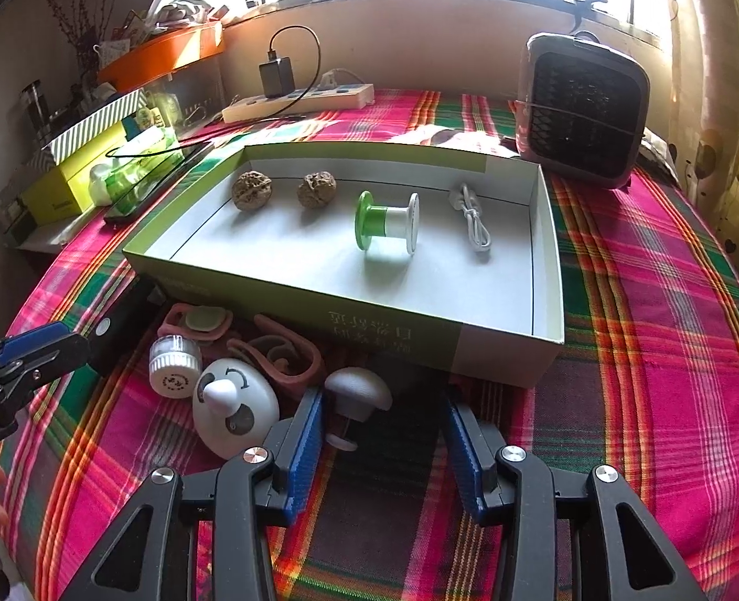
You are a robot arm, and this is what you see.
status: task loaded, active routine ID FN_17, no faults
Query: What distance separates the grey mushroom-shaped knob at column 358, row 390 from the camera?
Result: It's roughly 10.6 cm from the lens.
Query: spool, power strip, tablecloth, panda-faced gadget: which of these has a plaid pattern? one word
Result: Tablecloth
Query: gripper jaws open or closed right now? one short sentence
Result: The gripper is open.
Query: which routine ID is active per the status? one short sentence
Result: The active routine ID is FN_17.
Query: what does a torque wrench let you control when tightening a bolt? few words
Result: How much torque is applied
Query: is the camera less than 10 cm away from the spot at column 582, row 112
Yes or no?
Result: no
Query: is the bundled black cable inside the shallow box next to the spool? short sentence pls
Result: The bundled cable in the box is white, not black.
